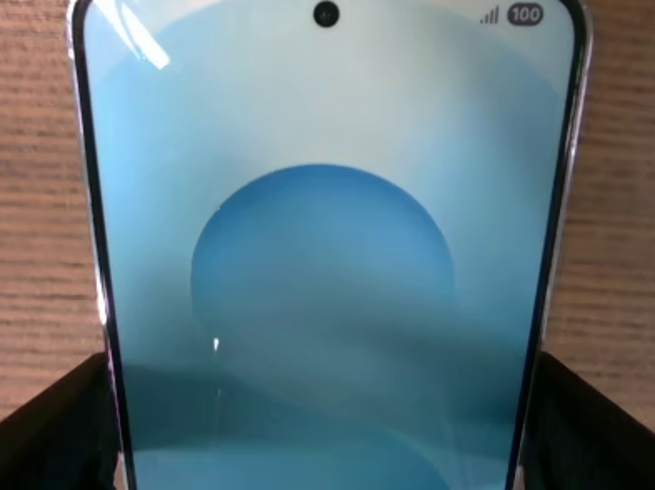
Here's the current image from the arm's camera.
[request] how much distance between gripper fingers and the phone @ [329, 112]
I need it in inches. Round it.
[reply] About 2 in.
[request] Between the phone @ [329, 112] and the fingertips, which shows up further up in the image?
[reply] The phone @ [329, 112].
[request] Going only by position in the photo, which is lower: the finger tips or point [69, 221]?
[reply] The finger tips.
